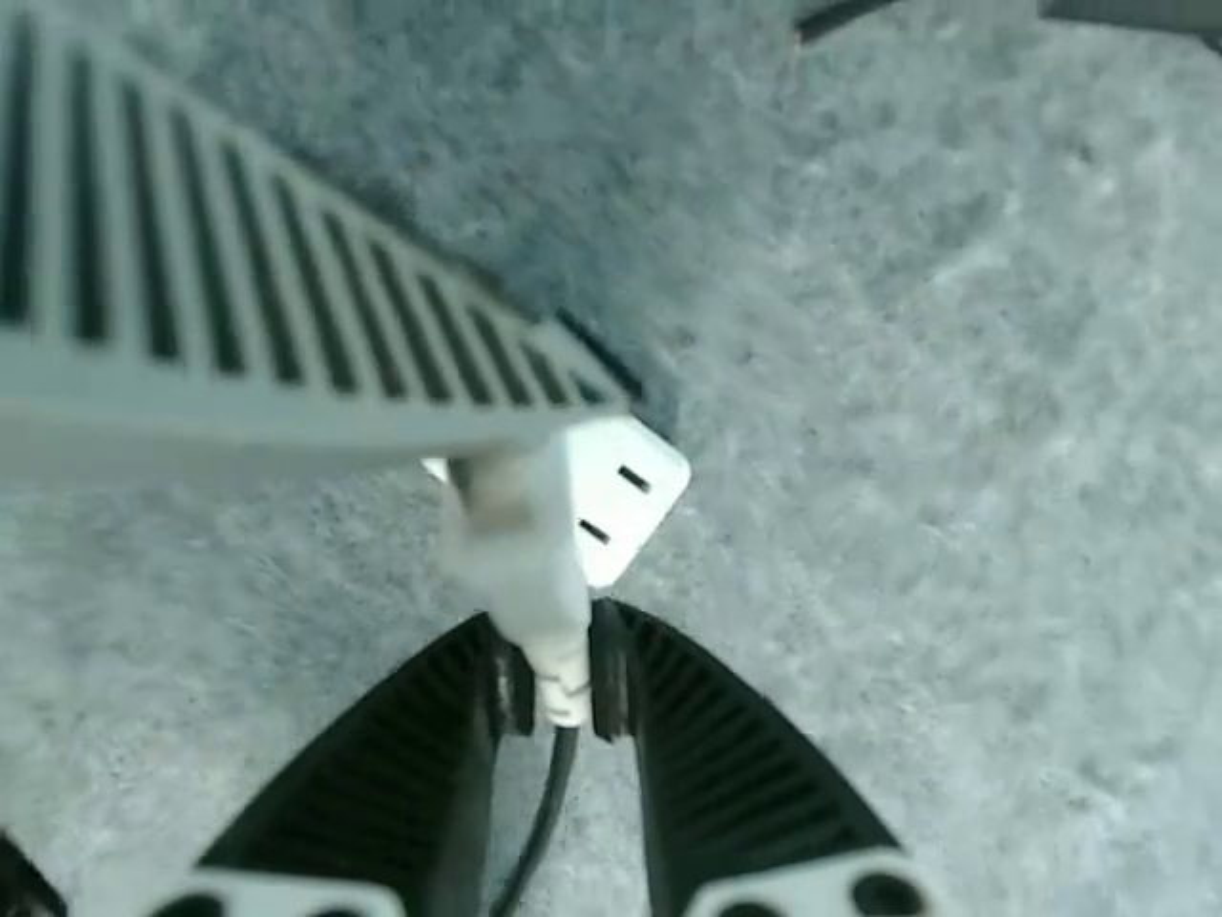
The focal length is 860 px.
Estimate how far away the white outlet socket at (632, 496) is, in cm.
17.7
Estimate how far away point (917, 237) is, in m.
0.17
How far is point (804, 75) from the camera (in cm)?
16.4
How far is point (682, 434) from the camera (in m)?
0.18
